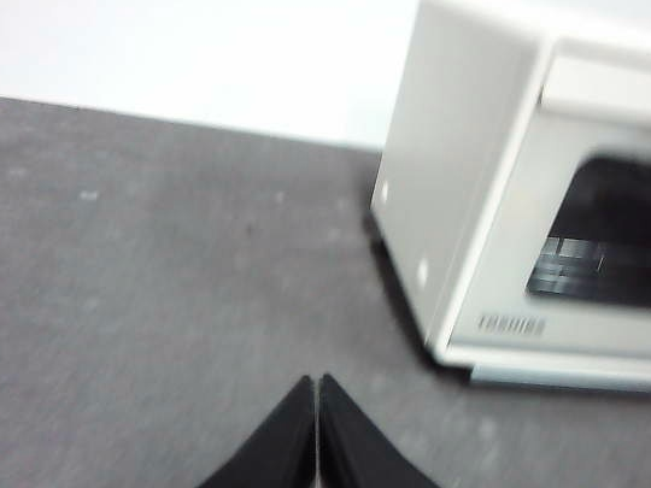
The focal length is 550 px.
1. Range to the spot at pixel (x=620, y=483)? (in mm)
300 mm.
2. Does the spot at pixel (x=118, y=164) lie beyond 330 mm of the camera? Return a boolean.
True
3. please estimate depth for the spot at pixel (x=227, y=453)
(in mm)
270 mm.
4. Where along the depth axis is the spot at pixel (x=101, y=3), counting from the camera? (in mm)
632 mm.
5. How far would I have to move to get from the spot at pixel (x=620, y=483) to the spot at pixel (x=271, y=83) in a straight line? (in mm)
567 mm.
6. So how far away from us is the spot at pixel (x=620, y=46) in this picture? (in mm)
247 mm.
7. Quick one: the spot at pixel (x=271, y=83) nearer the lens than the spot at pixel (x=279, y=471)? Return a boolean.
False
